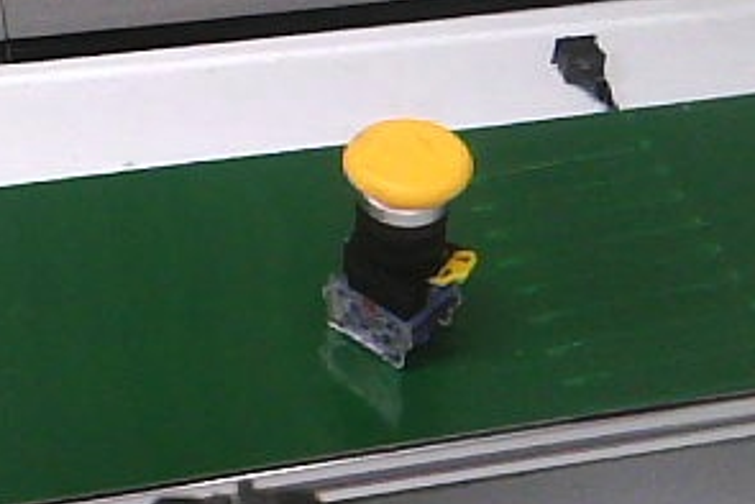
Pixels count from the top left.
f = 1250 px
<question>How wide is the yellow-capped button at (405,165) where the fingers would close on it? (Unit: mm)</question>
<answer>37</answer>
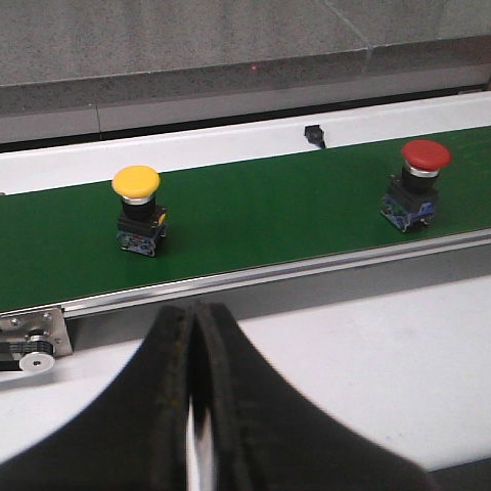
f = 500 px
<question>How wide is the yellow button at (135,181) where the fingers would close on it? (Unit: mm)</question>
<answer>37</answer>
